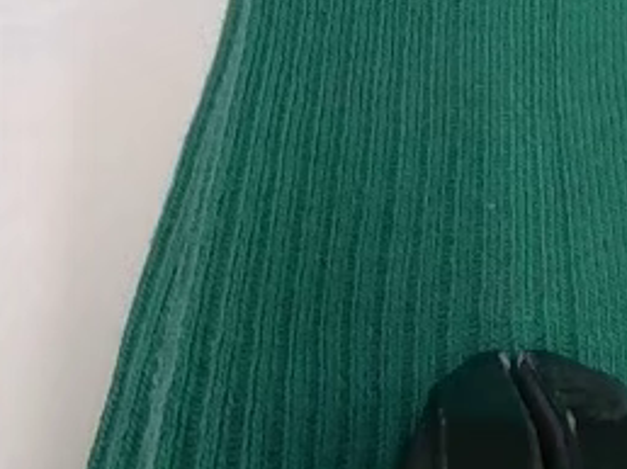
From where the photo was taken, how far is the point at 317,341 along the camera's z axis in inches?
3.71

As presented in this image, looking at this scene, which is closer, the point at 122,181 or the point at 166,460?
the point at 166,460

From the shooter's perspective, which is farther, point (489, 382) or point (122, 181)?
point (122, 181)

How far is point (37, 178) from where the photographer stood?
118 millimetres

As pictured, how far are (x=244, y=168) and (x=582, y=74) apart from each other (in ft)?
0.139

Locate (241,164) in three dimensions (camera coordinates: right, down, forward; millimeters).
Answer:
(-8, -8, 108)

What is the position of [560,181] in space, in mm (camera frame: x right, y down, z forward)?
(28, -6, 105)

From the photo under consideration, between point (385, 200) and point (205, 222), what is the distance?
0.019m

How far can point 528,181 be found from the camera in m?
0.104

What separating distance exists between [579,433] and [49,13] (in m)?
0.094

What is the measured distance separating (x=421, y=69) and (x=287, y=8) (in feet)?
0.070

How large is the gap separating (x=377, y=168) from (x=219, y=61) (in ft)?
0.096

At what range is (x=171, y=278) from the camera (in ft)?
0.331

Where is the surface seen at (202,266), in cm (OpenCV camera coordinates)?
(-1.1, 0.3, 9.9)

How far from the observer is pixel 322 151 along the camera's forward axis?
0.350 ft

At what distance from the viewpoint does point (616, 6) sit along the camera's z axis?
12.0 centimetres

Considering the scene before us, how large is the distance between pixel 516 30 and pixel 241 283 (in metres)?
0.047

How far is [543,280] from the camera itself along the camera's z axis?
0.098 meters

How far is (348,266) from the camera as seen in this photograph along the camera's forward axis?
0.325ft

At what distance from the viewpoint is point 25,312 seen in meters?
0.108
